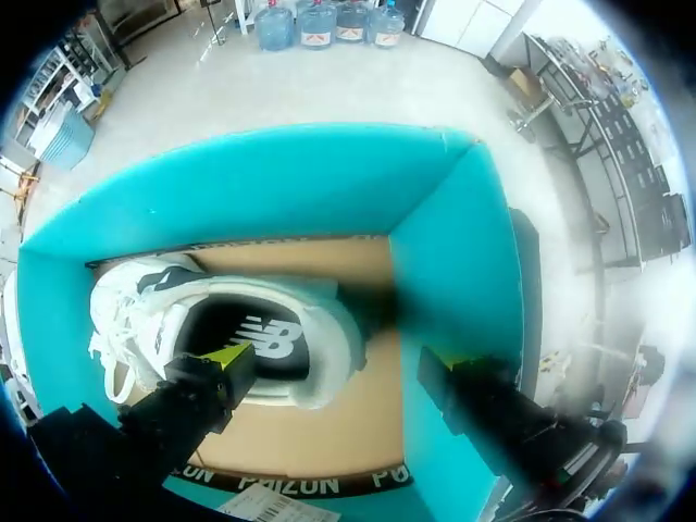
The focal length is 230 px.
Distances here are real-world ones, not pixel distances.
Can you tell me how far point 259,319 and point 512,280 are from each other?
0.524ft

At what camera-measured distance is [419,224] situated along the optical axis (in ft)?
0.493

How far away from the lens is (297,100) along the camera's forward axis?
0.822 ft

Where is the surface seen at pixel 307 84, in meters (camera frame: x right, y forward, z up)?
(-0.049, 0.258, 0.263)

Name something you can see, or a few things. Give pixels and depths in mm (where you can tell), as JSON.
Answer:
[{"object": "teal shoebox", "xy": [457, 250], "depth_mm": 109}, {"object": "white paper label", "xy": [266, 504]}, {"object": "white shoe", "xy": [327, 327], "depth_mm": 96}]

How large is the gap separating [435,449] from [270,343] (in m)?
0.158

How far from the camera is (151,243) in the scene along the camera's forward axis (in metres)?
0.154

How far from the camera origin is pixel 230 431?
18.1cm

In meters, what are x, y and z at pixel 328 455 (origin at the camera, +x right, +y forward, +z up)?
(-0.013, 0.187, -0.209)

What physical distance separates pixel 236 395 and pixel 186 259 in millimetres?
165

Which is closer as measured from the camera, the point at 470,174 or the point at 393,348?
the point at 470,174

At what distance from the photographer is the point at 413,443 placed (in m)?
0.168

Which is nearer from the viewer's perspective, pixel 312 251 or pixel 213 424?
pixel 213 424

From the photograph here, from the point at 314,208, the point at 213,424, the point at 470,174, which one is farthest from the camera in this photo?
the point at 314,208

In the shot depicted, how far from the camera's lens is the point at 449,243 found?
0.115 m

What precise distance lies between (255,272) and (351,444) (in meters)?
0.207

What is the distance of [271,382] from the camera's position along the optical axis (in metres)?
0.110

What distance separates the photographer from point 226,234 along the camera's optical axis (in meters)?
0.165
